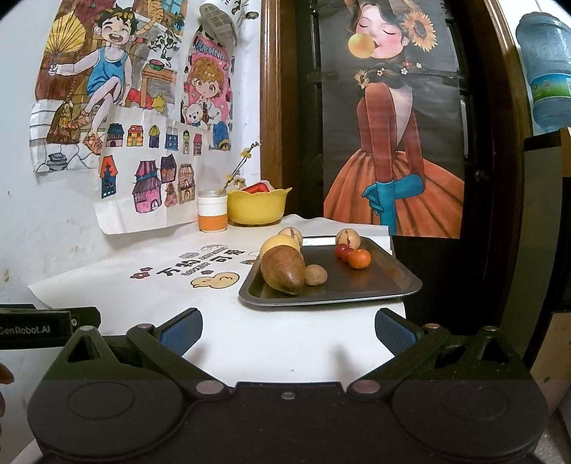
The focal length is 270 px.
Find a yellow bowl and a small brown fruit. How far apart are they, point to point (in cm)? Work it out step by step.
Yellow bowl: at (258, 208), depth ≈ 72.1 cm
Small brown fruit: at (282, 265), depth ≈ 29.3 cm
Difference across the image ≈ 14.4 cm
Depth difference = 72.1 − 29.3 = 42.8 cm
Straight-line distance = √(difference across the image² + depth difference²) = √(14.4² + 42.8²) = 45.2 cm
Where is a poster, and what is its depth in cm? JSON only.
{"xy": [393, 129], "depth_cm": 92.9}
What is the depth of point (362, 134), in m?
0.968
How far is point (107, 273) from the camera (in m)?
0.354
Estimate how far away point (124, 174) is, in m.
0.444
